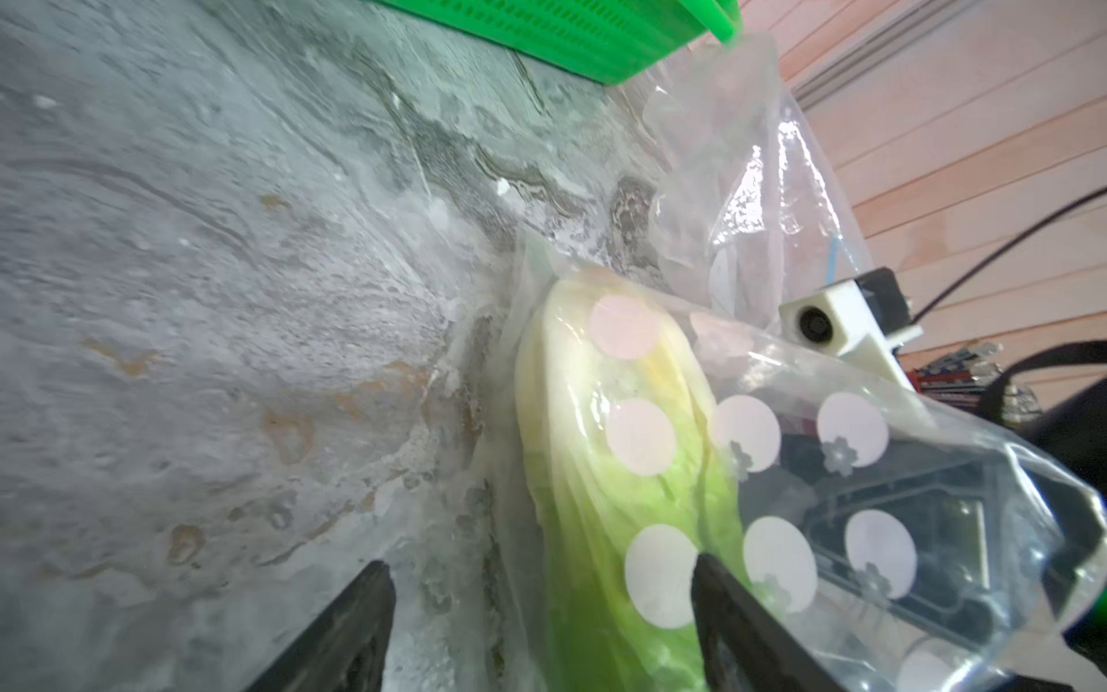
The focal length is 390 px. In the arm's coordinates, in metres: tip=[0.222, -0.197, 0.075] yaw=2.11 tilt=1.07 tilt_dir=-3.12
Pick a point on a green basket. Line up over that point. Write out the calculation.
Green basket: pixel (605, 39)
Where the gripper would land: (426, 558)
Offset right in the picture ≈ 0.063 m
Offset up in the picture ≈ 0.281 m
Picture right, in the arm's axes = (cos(yaw), sin(yaw)) = (cos(2.11), sin(2.11)) = (-0.513, 0.858)
Picture up, in the arm's axes = (-sin(yaw), cos(yaw)) = (-0.858, -0.513)
Move = offset right * picture right + offset up * picture up = 0.063 * (-0.513, 0.858) + 0.281 * (-0.858, -0.513) = (-0.273, -0.090) m
Target = tip + move = (0.222, -0.197) + (-0.273, -0.090) = (-0.051, -0.287) m
Length of the move = sqrt((-0.273)^2 + (-0.090)^2) = 0.287 m
Lined up already (within 0.02 m)? 0.287 >= 0.02, so no
